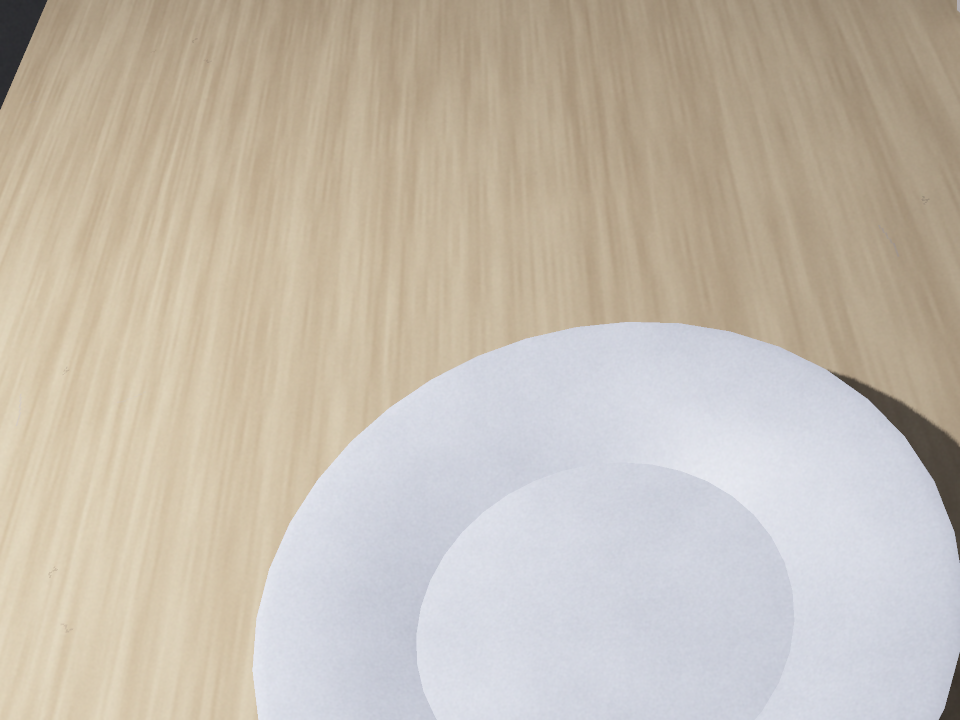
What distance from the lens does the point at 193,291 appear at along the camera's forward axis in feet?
1.292

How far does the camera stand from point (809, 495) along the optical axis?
0.274 meters

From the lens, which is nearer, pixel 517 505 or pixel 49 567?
pixel 517 505

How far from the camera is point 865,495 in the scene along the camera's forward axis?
0.870 ft

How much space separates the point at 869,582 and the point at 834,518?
1.8 centimetres

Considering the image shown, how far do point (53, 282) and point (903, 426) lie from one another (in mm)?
270

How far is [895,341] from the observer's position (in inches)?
12.17

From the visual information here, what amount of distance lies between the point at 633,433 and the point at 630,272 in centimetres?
6.4

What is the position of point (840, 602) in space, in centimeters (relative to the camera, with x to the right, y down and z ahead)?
(7.2, 4.9, 25.5)

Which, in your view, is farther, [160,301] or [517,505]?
[160,301]

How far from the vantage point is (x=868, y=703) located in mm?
235

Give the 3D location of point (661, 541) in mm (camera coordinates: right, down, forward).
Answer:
(40, 40, 282)

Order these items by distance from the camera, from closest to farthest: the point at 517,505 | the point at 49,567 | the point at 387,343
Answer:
the point at 517,505 → the point at 49,567 → the point at 387,343

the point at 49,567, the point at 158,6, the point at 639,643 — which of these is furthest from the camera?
the point at 158,6

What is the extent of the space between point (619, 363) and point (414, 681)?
9.0cm

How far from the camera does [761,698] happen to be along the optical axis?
0.251 m

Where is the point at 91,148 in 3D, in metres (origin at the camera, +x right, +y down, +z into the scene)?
(-0.143, -0.078, 0.467)

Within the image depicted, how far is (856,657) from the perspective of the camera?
24.4cm

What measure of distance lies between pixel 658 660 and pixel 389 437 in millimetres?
85

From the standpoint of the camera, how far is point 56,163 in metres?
0.467

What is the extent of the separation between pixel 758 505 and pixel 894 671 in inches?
2.11

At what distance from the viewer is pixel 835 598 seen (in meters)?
0.257
